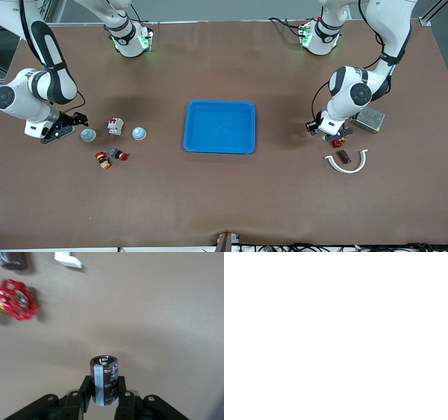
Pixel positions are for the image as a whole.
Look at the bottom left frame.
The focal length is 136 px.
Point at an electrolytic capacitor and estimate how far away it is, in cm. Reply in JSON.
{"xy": [104, 378], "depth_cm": 13.7}
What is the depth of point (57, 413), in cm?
10.6
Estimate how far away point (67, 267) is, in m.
0.190
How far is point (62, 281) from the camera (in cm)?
19.4
